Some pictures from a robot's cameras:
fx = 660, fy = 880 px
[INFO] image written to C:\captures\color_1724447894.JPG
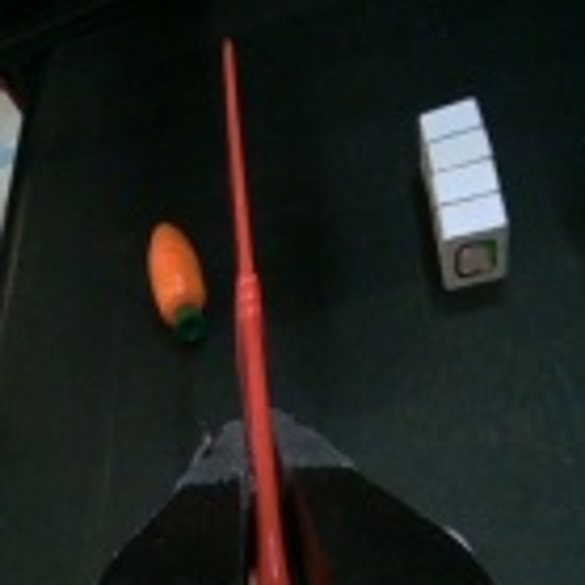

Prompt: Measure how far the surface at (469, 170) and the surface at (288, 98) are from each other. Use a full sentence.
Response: Taking depth into account, the surface at (469, 170) and the surface at (288, 98) are 7.3in apart.

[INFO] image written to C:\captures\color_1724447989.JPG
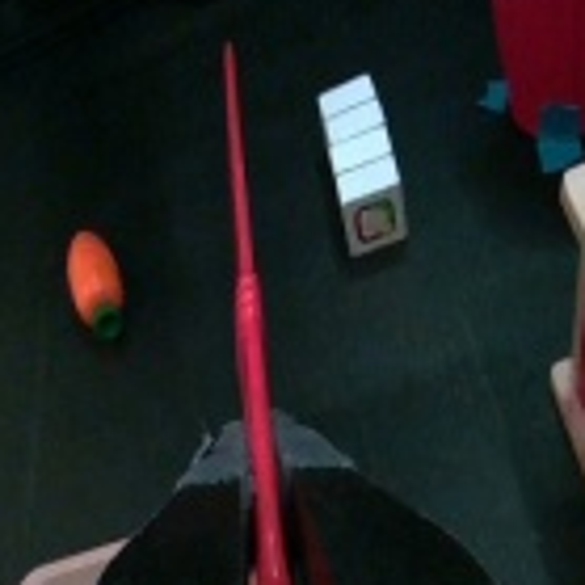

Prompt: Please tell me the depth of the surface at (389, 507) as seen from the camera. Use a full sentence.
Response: The image puts the surface at (389, 507) at a depth of 3.9in.

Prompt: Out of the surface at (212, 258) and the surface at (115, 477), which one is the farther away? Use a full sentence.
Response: Between the surface at (212, 258) and the surface at (115, 477), the object deeper in the scene is the surface at (212, 258).

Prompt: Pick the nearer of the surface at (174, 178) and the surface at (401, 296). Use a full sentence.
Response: Between the surface at (174, 178) and the surface at (401, 296), the lens is nearest to the surface at (401, 296).

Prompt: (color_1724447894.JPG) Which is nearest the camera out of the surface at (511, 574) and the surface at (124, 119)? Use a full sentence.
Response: Between the surface at (511, 574) and the surface at (124, 119), the lens is nearest to the surface at (511, 574).

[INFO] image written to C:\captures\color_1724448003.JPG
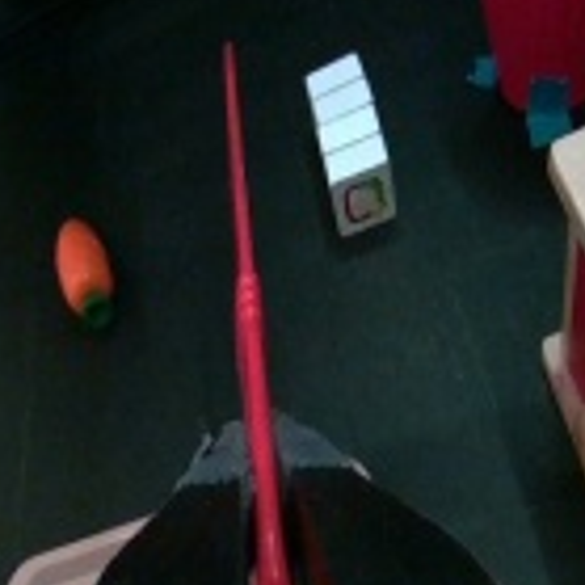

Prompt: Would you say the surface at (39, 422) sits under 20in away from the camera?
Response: yes

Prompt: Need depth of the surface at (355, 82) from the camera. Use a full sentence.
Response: The distance from the camera to the surface at (355, 82) comes out to 18.1in.

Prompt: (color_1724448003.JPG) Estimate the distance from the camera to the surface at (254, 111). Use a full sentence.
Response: The surface at (254, 111) sits 20.9in from the camera.

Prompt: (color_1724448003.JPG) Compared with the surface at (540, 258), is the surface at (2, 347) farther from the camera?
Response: yes

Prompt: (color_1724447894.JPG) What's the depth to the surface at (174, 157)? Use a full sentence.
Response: The image puts the surface at (174, 157) at a depth of 22.2in.

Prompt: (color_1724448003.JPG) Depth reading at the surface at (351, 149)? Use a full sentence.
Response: Measured from the camera, the surface at (351, 149) is 16.9in away.

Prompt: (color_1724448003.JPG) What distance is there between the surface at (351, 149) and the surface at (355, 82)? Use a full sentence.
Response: The estimated distance from the surface at (355, 82) to the surface at (351, 149) is 2.0in.

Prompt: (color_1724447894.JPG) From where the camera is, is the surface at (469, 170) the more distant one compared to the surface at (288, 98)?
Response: no

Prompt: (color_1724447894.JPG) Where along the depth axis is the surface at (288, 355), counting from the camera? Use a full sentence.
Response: The surface at (288, 355) appears at a camera distance of 17.3in.

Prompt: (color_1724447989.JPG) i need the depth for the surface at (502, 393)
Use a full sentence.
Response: Measured from the camera, the surface at (502, 393) is 14.5in away.

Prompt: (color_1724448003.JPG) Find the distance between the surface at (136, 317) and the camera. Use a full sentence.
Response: Measured from the camera, the surface at (136, 317) is 18.0in away.

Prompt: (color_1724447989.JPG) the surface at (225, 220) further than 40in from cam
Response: no

